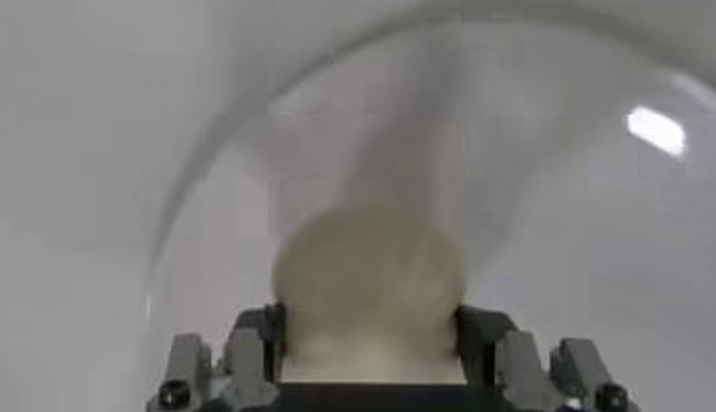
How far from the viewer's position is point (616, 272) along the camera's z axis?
0.985 feet

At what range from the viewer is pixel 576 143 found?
292mm

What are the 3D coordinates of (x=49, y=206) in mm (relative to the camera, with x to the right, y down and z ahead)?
(-140, 0, 294)

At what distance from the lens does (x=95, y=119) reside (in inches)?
11.53

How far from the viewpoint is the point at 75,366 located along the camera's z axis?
0.30 m

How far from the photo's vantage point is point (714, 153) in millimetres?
287

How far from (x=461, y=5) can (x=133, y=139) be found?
161 millimetres

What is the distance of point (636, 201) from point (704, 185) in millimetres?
30

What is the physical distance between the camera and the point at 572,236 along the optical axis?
0.979 feet

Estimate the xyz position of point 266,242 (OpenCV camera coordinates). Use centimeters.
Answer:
(-4.0, 1.5, 28.3)

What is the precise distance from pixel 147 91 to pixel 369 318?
0.15m

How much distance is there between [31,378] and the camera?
29.6 cm

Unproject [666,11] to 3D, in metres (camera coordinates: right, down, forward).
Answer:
(0.141, -0.089, 0.299)

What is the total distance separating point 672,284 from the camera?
0.30 metres

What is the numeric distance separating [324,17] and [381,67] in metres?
0.04

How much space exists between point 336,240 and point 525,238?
0.340 feet

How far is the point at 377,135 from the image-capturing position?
0.28 meters

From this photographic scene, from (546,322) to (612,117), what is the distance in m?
0.10
